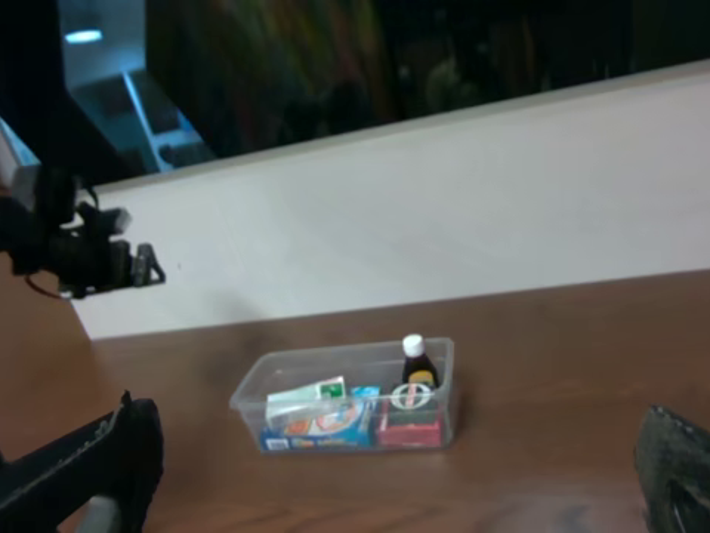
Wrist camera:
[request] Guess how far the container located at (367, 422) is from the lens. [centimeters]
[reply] 65.7 cm
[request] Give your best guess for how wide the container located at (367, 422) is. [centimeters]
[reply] 16.1 cm
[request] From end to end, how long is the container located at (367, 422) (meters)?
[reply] 0.322 m
